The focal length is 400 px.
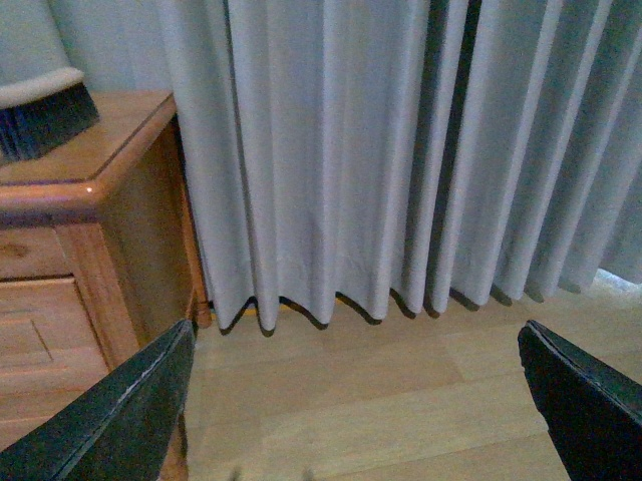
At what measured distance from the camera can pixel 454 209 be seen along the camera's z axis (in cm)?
81.9

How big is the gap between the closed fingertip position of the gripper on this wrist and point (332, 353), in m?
0.785

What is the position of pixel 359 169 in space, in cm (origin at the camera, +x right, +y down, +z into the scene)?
(7.5, -14.9, 79.1)

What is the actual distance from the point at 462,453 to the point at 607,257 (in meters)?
0.701

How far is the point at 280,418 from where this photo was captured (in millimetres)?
728

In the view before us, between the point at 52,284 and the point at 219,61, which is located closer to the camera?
the point at 52,284

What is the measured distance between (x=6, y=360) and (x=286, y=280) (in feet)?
1.752

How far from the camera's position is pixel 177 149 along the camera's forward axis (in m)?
0.693

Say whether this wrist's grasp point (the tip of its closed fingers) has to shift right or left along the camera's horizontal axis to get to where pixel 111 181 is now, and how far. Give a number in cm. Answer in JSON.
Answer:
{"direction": "left", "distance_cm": 21.0}

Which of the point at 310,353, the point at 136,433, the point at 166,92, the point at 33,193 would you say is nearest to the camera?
the point at 136,433

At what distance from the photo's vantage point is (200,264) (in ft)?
2.751

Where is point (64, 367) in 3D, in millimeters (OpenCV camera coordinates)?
(-296, 141, 456)

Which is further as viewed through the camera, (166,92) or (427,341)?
(427,341)

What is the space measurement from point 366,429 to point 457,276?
46.5cm

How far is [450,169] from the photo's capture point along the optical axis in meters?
0.814

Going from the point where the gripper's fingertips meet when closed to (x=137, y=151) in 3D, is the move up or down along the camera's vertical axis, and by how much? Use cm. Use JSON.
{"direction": "up", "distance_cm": 13.1}

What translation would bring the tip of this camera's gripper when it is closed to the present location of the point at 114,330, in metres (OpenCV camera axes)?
(-0.232, 0.070, 0.330)

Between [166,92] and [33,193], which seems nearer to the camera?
[33,193]

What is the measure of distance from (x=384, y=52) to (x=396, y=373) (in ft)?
1.988

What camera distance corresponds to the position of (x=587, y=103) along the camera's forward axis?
788 millimetres

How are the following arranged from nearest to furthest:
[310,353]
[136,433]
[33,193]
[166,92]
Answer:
[136,433]
[33,193]
[166,92]
[310,353]

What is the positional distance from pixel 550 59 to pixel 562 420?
82.5 cm

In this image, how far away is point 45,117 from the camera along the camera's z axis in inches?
17.04

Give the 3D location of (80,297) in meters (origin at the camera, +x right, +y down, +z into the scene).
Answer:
(-0.253, 0.055, 0.417)

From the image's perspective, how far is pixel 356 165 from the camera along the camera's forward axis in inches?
30.97

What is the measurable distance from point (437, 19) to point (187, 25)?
39.7cm

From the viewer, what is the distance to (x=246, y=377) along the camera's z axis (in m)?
0.808
